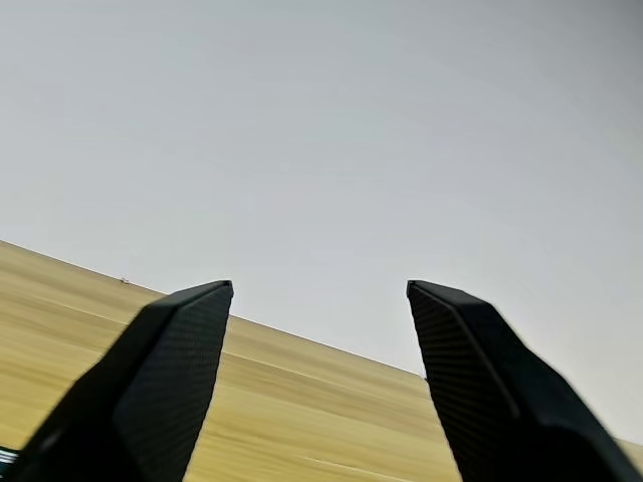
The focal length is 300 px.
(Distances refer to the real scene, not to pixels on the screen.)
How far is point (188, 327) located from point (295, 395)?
43.0 cm

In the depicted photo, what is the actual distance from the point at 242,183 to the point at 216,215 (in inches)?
3.34

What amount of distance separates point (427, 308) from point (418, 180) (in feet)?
2.094

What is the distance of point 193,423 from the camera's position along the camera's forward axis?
78 millimetres

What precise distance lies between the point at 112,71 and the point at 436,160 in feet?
2.161

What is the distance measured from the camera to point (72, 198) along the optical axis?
0.583 m

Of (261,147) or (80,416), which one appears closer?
(80,416)

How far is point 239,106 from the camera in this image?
599 millimetres

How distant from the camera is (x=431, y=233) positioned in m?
0.689

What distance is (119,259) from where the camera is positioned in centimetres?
61.2

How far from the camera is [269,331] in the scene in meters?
0.656

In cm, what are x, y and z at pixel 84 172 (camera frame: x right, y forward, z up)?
(-44.9, 58.1, 16.3)

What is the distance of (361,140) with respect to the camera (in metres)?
0.638

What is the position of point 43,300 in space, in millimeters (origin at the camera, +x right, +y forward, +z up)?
(-418, 458, -65)

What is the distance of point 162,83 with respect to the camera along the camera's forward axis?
0.575 meters

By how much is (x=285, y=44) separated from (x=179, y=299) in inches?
26.45

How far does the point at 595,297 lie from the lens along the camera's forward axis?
75.1cm

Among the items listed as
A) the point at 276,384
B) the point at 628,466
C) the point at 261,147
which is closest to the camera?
the point at 628,466

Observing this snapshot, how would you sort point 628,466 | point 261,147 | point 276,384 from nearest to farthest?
point 628,466 < point 276,384 < point 261,147

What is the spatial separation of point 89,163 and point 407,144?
631mm

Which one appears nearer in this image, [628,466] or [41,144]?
[628,466]

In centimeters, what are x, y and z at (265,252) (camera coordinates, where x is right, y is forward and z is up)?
(-11.7, 64.6, 1.1)

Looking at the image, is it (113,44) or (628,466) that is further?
(113,44)
